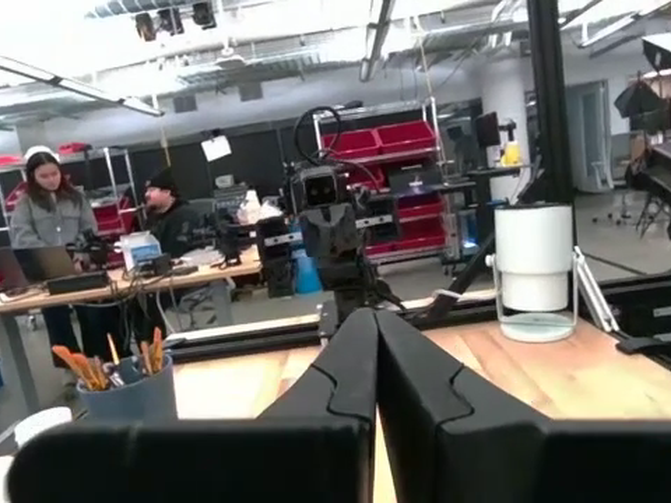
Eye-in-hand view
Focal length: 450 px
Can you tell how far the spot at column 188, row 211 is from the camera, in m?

2.67

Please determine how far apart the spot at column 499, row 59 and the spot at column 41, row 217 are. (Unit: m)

4.59

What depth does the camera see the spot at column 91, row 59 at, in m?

4.18

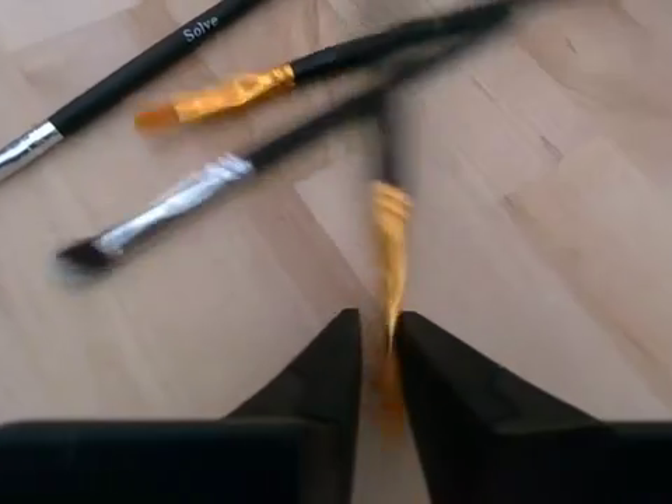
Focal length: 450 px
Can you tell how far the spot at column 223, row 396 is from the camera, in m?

0.09

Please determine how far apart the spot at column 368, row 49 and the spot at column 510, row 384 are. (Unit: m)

0.10

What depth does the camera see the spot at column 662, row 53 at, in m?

0.14

